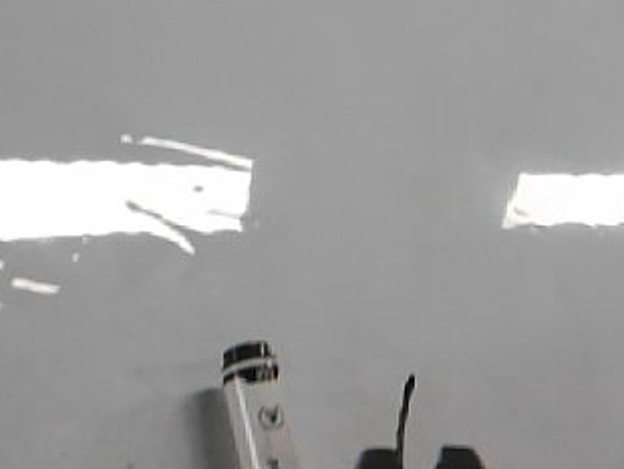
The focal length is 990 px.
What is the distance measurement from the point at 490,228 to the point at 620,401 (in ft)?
0.279

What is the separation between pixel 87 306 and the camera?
0.967 feet

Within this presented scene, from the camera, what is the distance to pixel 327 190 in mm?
349

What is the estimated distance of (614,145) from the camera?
0.430 meters

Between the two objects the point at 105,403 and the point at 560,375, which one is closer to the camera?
the point at 105,403

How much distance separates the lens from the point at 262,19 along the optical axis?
362 mm

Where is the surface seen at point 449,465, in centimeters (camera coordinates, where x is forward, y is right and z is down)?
(10.8, 1.5, 2.5)

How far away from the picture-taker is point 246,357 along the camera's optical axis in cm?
29.1

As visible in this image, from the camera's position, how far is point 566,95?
427 mm

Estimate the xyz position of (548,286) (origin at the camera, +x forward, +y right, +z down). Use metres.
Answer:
(0.381, 0.092, 0.021)

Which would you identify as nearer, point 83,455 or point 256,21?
point 83,455

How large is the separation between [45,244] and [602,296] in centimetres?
21.8

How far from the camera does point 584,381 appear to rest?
1.219 feet

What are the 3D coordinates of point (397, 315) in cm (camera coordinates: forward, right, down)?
(34.3, 3.0, 2.8)

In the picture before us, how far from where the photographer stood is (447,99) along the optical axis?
1.286ft

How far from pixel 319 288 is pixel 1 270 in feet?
0.324

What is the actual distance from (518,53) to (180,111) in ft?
0.534

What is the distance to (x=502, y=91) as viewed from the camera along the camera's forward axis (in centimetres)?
40.9

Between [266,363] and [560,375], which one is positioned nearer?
[266,363]

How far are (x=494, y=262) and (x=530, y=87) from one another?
90 millimetres

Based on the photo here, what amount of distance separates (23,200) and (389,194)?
12.7 centimetres
